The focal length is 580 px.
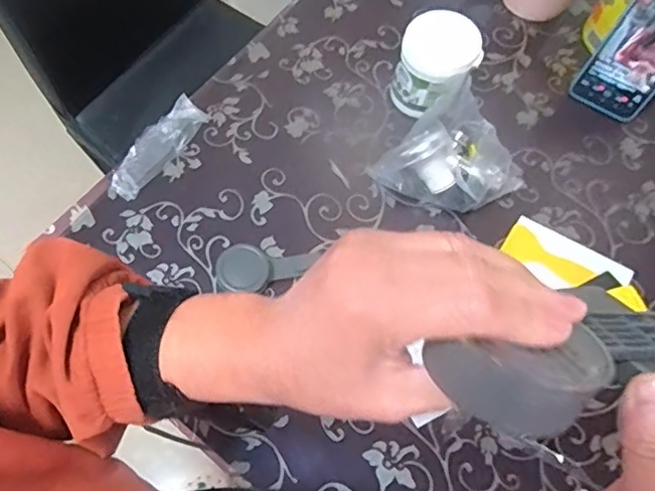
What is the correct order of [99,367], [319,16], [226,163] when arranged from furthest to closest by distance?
[319,16]
[226,163]
[99,367]

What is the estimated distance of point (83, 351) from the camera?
26.1 centimetres

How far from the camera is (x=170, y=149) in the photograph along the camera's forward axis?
0.69 meters

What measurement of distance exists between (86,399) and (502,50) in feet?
2.36

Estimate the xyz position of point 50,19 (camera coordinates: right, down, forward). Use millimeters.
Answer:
(-471, -384, 902)

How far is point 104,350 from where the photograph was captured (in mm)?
260

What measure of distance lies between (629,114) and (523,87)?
0.397ft

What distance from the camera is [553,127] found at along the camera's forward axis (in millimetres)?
764

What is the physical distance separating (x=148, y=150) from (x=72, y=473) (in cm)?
48.4

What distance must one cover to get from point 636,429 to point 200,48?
3.622 ft

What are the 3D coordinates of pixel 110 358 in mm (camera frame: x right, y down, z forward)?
(-104, 54, 261)

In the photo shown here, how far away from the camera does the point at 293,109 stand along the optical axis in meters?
0.74

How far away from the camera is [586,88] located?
76.5 centimetres

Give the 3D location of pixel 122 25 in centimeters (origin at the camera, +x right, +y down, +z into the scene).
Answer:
(-39.0, -41.6, 102.7)

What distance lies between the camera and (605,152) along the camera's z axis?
75.4cm

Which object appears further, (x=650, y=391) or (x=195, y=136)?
(x=195, y=136)

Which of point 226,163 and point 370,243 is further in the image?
point 226,163

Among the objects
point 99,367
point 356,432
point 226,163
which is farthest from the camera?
point 226,163

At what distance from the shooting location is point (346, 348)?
0.22 m

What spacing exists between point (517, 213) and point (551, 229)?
0.130 ft

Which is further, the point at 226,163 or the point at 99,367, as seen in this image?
the point at 226,163

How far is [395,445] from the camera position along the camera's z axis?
0.59 metres

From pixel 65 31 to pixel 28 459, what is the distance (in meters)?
0.90
